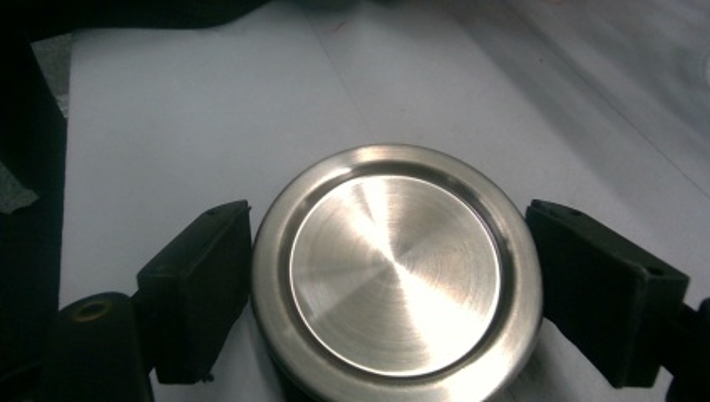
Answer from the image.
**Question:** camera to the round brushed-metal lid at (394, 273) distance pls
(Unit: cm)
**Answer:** Looking through the camera, the round brushed-metal lid at (394, 273) is about 7.8 cm away.

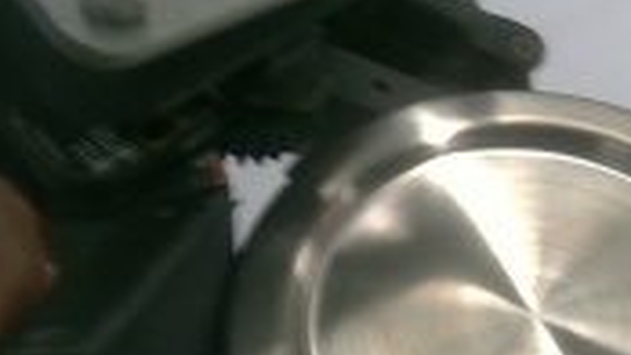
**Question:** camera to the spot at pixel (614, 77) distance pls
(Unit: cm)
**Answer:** Looking through the camera, the spot at pixel (614, 77) is about 37.8 cm away.

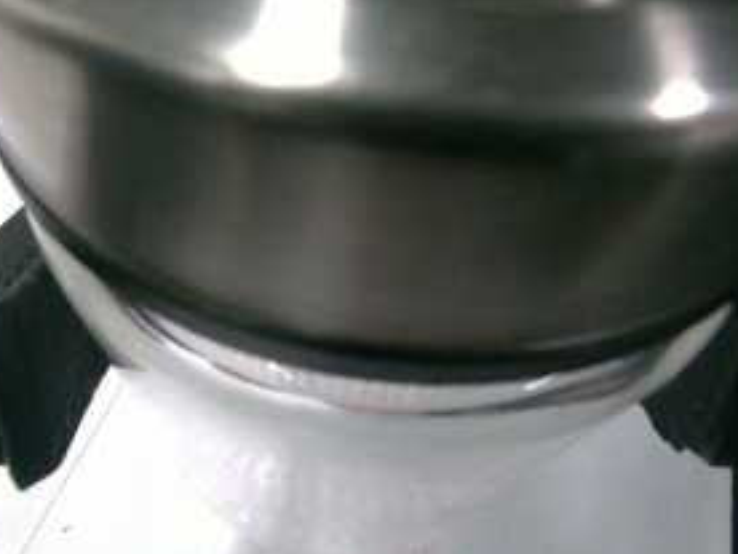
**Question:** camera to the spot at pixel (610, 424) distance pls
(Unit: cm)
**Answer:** Looking through the camera, the spot at pixel (610, 424) is about 20.8 cm away.

